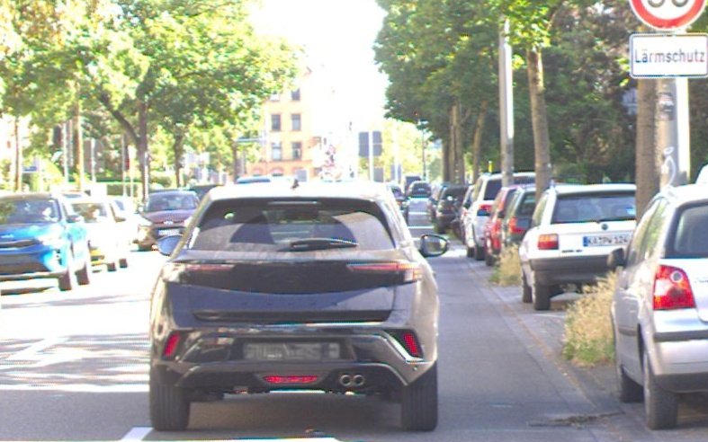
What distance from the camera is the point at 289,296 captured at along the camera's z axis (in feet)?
59.1

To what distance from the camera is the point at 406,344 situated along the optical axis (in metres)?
18.0

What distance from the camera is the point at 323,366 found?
17.9m

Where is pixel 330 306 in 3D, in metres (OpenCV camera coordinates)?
(-0.14, 0.50, 17.89)

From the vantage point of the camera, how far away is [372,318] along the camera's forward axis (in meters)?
18.2

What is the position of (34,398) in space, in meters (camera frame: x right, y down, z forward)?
(-2.20, 1.21, 21.36)

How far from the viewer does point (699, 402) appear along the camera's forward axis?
18279mm

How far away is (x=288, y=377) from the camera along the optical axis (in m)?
18.0

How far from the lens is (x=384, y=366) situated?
705 inches

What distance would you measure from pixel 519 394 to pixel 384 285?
3741 millimetres

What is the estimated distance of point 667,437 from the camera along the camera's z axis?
17994mm

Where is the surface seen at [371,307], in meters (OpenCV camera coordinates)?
(0.10, 0.50, 17.99)

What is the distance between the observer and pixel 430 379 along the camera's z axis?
18.0m
